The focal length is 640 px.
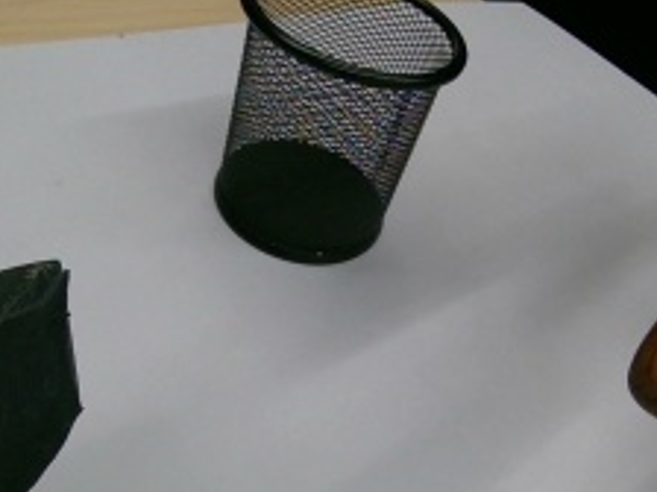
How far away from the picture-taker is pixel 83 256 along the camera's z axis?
0.845 ft

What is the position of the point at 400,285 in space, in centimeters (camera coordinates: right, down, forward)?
(3.3, 1.9, 29.4)

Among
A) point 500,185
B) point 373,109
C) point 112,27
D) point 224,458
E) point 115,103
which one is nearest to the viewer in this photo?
point 224,458

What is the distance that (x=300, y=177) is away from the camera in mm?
258

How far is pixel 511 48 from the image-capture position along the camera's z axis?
52.2cm

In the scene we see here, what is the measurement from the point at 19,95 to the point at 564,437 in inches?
11.80

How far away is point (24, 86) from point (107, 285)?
0.14 metres

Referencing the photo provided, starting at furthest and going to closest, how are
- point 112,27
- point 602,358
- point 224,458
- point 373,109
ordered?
point 112,27 > point 602,358 > point 373,109 > point 224,458

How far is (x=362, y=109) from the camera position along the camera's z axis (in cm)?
23.2

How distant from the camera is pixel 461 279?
308 mm

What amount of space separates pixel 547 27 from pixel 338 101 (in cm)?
42.1

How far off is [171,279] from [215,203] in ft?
0.17

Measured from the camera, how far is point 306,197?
0.27m

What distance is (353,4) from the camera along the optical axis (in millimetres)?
281

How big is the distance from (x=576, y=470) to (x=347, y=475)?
0.315 ft

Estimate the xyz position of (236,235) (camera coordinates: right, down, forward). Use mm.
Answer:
(-41, -4, 289)

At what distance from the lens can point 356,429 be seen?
23.3 centimetres

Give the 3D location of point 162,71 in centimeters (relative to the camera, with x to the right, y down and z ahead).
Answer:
(-9.3, -9.8, 36.6)

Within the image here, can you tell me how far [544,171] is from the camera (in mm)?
400

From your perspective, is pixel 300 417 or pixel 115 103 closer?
pixel 300 417

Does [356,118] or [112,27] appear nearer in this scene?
[356,118]

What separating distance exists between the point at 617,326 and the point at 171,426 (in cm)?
22.3

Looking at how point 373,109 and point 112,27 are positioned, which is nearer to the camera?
point 373,109
